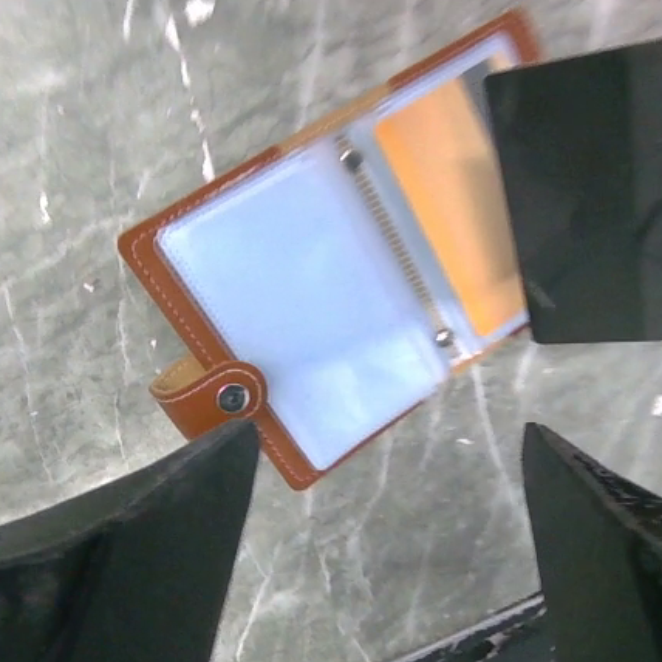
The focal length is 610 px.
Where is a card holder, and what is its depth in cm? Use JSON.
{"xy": [336, 274], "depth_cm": 19.9}
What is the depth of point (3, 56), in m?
0.163
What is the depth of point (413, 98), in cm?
19.8
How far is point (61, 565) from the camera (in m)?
0.069
